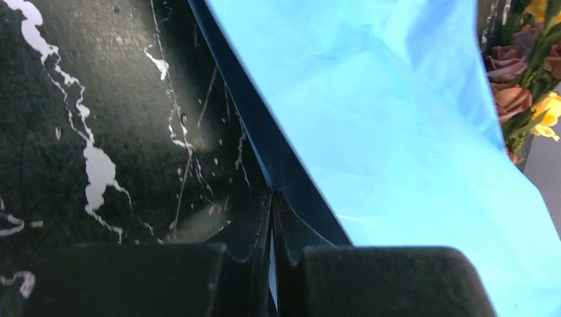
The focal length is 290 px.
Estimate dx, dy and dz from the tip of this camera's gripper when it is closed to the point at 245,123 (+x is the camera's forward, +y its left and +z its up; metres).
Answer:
(0.004, 0.014, 0.038)

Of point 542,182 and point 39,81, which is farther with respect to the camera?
point 542,182

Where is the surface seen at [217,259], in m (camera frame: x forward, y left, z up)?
(0.034, 0.007, -0.012)

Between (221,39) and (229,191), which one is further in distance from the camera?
(229,191)

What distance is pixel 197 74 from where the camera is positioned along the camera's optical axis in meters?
0.132

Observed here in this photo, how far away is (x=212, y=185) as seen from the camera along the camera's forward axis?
152mm

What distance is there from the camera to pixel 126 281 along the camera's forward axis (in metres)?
0.031

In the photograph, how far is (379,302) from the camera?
0.097 feet

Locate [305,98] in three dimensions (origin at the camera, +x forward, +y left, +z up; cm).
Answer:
(17.2, -1.8, 3.8)

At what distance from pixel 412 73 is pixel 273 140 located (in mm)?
145

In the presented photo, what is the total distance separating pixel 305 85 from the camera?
0.171 m

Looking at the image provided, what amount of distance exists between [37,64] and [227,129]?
79mm

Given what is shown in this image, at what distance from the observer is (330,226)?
181 mm

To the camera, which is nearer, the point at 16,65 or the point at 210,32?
the point at 16,65

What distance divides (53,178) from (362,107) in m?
0.176

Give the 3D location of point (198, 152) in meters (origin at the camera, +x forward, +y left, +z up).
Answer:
(0.142, 0.038, 0.005)

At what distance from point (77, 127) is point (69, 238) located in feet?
0.154

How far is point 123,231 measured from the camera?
130 mm

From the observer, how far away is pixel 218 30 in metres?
0.132

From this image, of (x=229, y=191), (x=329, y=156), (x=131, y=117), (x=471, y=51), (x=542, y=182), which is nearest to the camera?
(x=131, y=117)

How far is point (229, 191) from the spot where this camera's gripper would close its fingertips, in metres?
0.025

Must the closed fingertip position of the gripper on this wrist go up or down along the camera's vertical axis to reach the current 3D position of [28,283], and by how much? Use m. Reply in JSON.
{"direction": "down", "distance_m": 0.031}

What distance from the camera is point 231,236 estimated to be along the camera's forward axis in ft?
0.278

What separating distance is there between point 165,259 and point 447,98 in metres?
0.302

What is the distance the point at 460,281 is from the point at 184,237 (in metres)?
0.140

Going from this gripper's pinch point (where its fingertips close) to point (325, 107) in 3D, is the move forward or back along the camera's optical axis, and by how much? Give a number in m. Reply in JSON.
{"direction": "forward", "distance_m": 0.032}

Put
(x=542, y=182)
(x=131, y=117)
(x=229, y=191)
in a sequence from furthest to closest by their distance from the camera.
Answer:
(x=542, y=182), (x=229, y=191), (x=131, y=117)
